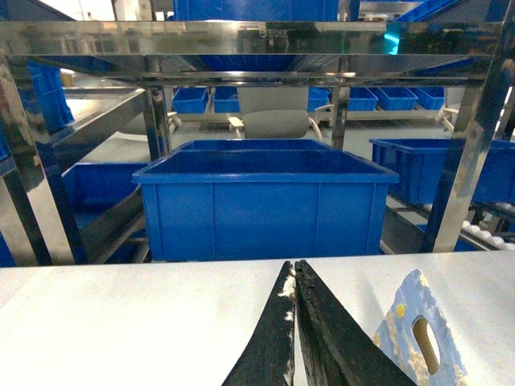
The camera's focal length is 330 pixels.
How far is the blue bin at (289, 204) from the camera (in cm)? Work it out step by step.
Physical size: about 44.2 cm
Edges: (144, 205), (385, 204)
Size in pixels = sqrt((385 - 144)^2 + (205 - 204)^2) = 241 px
Distance = focal length * physical size / size in pixels = 330 * 44.2 / 241 = 60.5 cm
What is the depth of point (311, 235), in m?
0.61
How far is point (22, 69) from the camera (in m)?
0.42
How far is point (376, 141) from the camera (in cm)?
114.0
